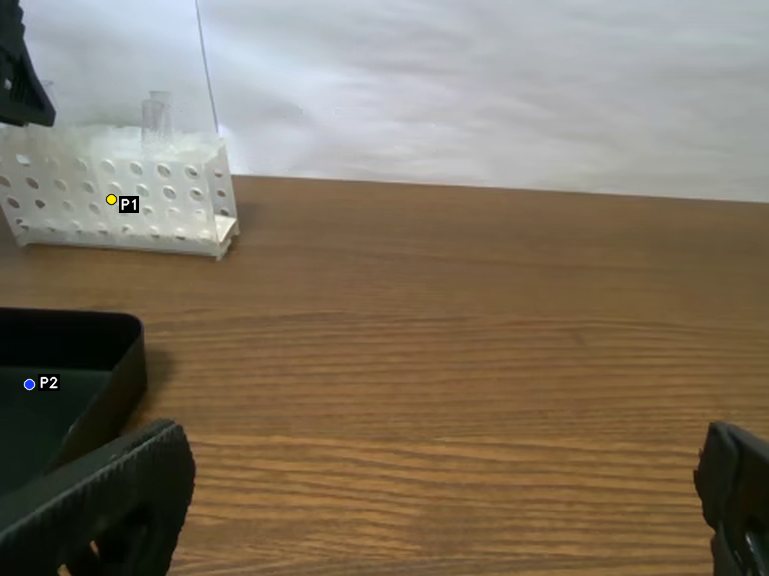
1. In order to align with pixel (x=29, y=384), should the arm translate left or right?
Left.
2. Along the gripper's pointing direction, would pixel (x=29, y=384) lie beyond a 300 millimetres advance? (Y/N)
N.
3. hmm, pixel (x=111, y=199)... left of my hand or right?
Left.
